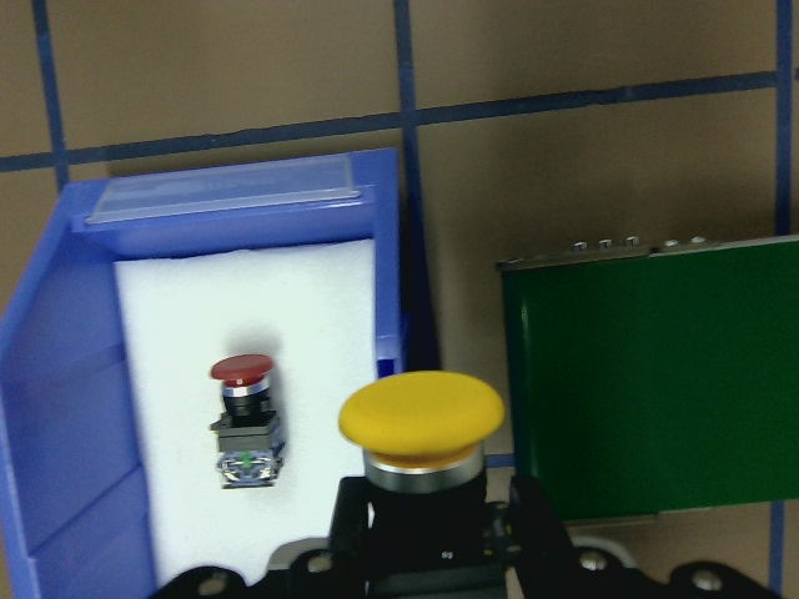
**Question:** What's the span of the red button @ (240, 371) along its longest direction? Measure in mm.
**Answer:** roughly 35 millimetres

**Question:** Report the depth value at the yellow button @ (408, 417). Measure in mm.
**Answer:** roughly 140 millimetres

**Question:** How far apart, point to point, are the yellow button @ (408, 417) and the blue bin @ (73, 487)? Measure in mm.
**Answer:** roughly 269 millimetres

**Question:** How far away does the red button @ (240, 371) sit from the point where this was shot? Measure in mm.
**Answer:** roughly 342 millimetres

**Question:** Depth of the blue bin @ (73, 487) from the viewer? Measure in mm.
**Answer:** roughly 321 millimetres

